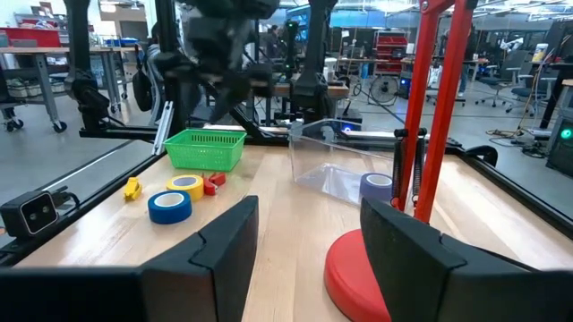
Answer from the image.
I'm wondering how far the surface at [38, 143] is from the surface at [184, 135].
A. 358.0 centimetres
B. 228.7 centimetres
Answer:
A
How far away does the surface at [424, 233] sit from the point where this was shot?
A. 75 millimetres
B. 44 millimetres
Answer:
A
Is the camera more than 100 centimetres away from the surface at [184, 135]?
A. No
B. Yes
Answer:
A
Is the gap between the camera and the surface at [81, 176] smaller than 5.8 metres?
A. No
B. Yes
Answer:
B
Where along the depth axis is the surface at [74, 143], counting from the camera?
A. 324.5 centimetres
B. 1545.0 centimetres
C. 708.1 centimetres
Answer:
A
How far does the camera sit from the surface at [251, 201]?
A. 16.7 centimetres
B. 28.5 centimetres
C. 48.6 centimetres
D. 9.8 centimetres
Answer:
D
